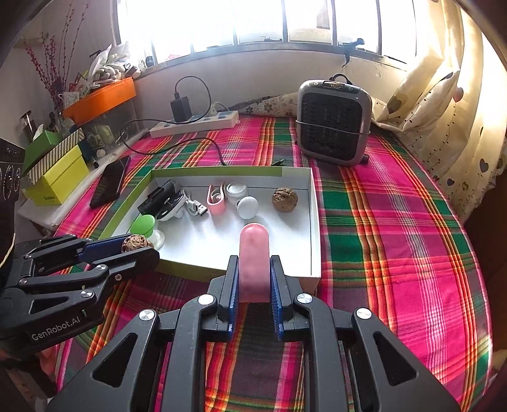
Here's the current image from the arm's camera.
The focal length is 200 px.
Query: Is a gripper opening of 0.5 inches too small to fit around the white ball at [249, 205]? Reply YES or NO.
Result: YES
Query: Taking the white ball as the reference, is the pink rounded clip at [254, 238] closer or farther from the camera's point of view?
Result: closer
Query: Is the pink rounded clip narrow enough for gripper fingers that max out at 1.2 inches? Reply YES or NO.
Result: YES
